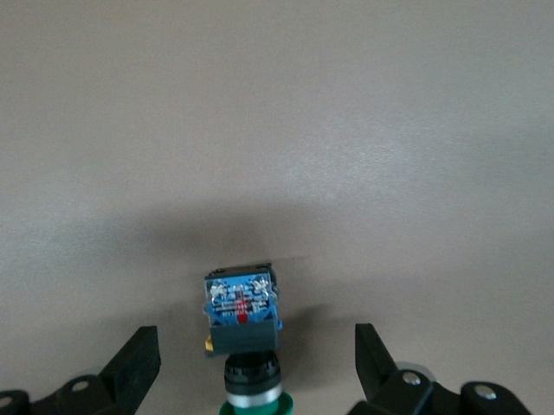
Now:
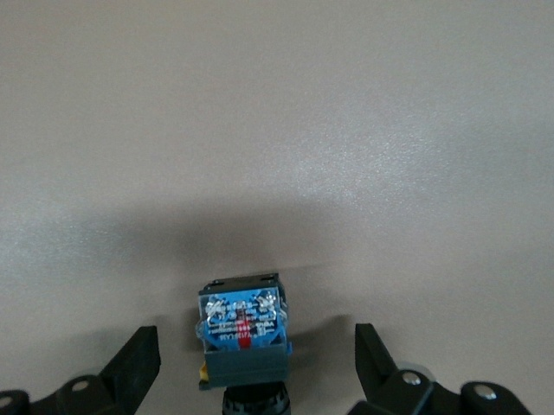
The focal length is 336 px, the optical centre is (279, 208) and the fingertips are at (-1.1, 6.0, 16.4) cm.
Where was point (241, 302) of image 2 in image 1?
[239, 285]
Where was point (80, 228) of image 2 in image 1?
[103, 225]
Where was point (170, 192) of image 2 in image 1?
[180, 195]
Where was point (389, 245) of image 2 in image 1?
[365, 239]
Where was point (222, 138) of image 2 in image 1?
[223, 149]
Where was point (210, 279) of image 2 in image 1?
[214, 268]
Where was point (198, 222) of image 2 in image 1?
[203, 220]
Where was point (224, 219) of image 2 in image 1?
[225, 217]
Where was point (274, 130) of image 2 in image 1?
[268, 142]
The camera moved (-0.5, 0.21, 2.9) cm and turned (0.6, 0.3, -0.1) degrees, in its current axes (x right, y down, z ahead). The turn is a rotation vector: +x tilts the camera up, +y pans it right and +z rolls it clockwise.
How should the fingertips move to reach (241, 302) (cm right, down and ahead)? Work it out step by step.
Match in image 1: (239, 285)
Lens distortion: small
With the camera's turn undone = (239, 285) rotated by (-0.6, -0.3, 0.1) degrees = (237, 289)
Shift in y = 289 - 302 = -13 px
Pixels from centre = 289 - 208 = 81 px
Depth = (focal length × move down - pixels from centre × move ahead) / shift = (336 × 0.21 - 81 × 2.9) / (-13) = (70.56 - 234.9) / (-13) = -164.34 / (-13) = 12.6 cm
Right of the camera = (x - centre x) × depth / focal length = (241 - 279) × 12.6 / 336 = -1.4 cm
Down from the camera = (y - centre y) × depth / focal length = (302 - 208) × 12.6 / 336 = 3.5 cm
From the fingertips = (right, down, depth) - fingertips = (-1.4, 3.5, 12.6) - (-1.1, 6.0, 16.4) = (-0.3, -2.5, -3.8) cm
Between the fingers? no
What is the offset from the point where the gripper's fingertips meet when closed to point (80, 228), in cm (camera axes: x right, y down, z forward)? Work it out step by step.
Match in image 1: (103, 225)
Lens distortion: small
With the camera's turn undone = (103, 225) rotated by (-0.6, -0.3, 0.1) degrees = (101, 228)
Shift in x = 101 - 80 = 21 px
Pixels from centre = 101 - 279 = -178 px
Depth = (focal length × move right - pixels from centre × move ahead) / shift = (336 × (-0.5) - (-178) × 2.9) / 21 = (-168 - (-516.2)) / 21 = 348.2 / 21 = 16.6 cm
Right of the camera = (x - centre x) × depth / focal length = (80 - 279) × 16.6 / 336 = -9.8 cm
Down from the camera = (y - centre y) × depth / focal length = (228 - 208) × 16.6 / 336 = 1.0 cm
From the fingertips = (right, down, depth) - fingertips = (-9.8, 1.0, 16.6) - (-1.1, 6.0, 16.4) = (-8.7, -5.0, 0.2) cm
Between the fingers? no
